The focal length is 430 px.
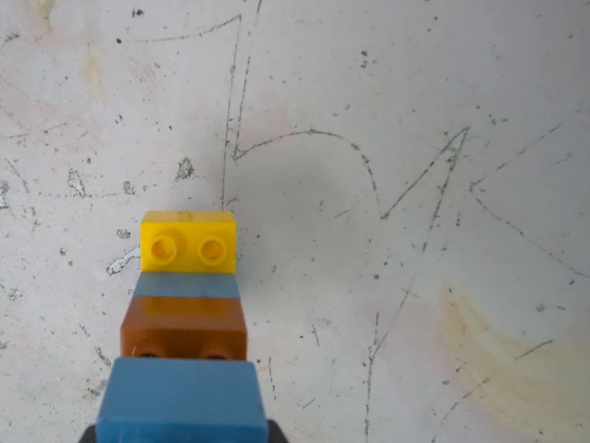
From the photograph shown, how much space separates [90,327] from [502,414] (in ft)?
0.670

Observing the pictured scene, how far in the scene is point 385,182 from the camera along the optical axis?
0.685 feet

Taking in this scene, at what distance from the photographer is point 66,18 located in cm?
16.3

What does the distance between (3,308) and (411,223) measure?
7.76 inches

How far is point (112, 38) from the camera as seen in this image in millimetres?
169

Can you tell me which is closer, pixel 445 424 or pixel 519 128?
pixel 519 128

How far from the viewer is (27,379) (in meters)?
0.190

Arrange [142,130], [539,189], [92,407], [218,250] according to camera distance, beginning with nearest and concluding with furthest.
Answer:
[218,250] < [142,130] < [92,407] < [539,189]

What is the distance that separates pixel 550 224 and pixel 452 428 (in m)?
0.101

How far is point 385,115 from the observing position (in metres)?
0.202

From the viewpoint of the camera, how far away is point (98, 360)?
196mm

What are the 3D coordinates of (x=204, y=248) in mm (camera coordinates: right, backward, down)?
(-30, -137, 8)

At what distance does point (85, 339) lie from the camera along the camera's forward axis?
0.631 ft

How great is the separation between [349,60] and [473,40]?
51 millimetres

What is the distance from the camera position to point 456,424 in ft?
0.793

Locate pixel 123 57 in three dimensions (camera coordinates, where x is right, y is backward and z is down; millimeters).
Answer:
(-74, -172, -67)

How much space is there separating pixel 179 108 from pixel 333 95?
0.067m

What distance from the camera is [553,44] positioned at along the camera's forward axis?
0.212 metres

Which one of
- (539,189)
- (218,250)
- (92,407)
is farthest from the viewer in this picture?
(539,189)

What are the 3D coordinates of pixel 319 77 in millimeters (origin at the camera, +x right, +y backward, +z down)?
(8, -193, -58)

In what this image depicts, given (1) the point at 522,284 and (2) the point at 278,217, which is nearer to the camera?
(2) the point at 278,217

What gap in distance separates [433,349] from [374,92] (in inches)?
4.58

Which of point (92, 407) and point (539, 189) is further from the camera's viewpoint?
point (539, 189)
